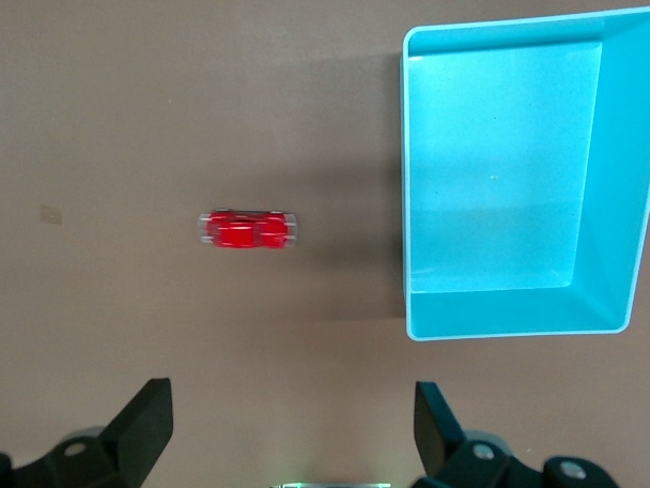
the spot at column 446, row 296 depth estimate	54.4 cm
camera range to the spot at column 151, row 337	58.9 cm
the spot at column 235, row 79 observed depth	47.9 cm
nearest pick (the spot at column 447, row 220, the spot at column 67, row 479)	The spot at column 67, row 479
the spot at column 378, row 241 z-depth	53.1 cm
